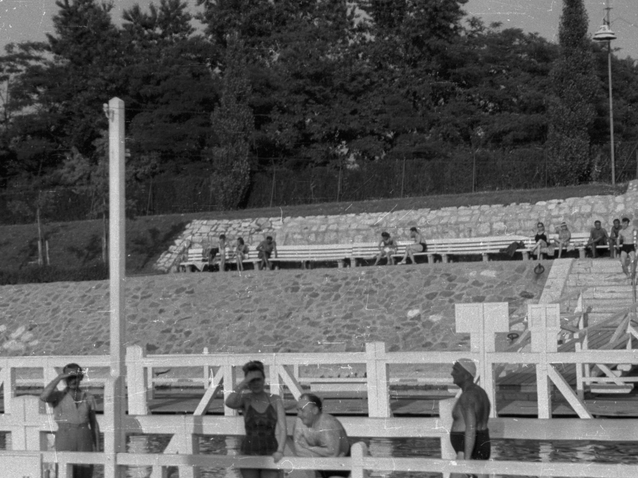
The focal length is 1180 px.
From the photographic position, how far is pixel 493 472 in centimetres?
730

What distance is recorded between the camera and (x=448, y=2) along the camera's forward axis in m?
43.6

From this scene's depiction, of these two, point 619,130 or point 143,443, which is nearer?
point 143,443

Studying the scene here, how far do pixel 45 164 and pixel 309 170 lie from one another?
1082 cm

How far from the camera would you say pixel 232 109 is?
4338 centimetres

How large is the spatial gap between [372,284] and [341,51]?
763 inches

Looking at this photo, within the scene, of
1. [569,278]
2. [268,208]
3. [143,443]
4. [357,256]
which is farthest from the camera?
[268,208]

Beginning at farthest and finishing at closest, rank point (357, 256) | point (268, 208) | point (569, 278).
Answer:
point (268, 208) > point (357, 256) > point (569, 278)

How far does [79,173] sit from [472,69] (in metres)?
15.0

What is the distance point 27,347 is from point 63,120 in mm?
17118

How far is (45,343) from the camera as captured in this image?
29026mm

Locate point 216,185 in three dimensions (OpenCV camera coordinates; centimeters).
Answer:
(-367, -190, 4238)

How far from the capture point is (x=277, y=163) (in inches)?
1775

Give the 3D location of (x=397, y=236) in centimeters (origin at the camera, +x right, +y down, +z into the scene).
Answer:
(222, -8, 3342)

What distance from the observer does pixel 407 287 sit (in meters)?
27.2

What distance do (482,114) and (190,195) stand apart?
11.3m

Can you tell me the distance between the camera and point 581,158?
38.1 m

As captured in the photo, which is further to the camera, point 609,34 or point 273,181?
point 273,181

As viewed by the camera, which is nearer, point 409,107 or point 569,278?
point 569,278

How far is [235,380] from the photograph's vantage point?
16.3 meters

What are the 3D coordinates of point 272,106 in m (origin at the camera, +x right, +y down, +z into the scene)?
(-1.79, -5.14, 45.72)

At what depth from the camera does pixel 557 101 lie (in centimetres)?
3932

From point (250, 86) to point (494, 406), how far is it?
1188 inches
